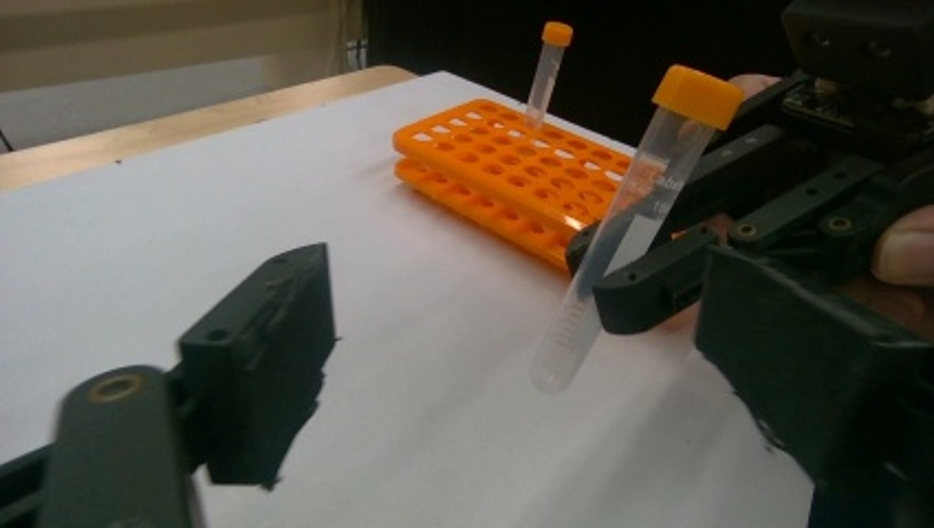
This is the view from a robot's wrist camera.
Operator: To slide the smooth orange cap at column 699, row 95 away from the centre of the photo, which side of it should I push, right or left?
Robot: left
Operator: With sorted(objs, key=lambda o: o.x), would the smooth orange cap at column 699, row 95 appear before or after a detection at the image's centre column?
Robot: after
